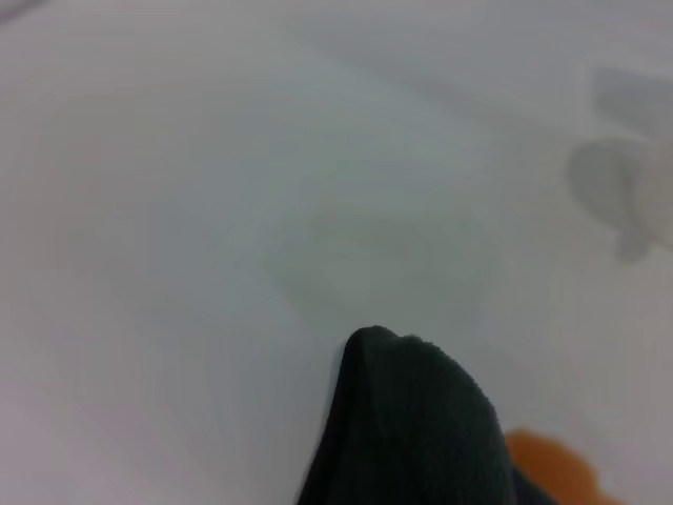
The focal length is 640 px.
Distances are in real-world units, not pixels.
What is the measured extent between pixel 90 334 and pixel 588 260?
21.0cm

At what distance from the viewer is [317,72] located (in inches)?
13.63

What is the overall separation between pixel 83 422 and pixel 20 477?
2.4 cm

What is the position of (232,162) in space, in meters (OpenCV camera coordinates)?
(-0.045, -0.043, 0.296)

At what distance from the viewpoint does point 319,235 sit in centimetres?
27.6

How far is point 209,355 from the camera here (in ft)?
0.767

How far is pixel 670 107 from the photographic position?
36.9 centimetres

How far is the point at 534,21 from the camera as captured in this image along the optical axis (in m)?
0.408

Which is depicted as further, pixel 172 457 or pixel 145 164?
pixel 145 164

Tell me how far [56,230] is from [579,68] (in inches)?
11.89

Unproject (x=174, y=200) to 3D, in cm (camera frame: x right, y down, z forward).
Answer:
(-6.7, -2.4, 27.7)

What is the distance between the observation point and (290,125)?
31.7cm

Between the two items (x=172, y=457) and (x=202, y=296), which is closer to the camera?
(x=172, y=457)

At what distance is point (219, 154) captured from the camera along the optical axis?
298mm

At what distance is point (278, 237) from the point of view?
27.2 centimetres

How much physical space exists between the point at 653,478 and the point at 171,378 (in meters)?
0.173

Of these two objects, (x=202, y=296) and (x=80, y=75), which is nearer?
(x=202, y=296)
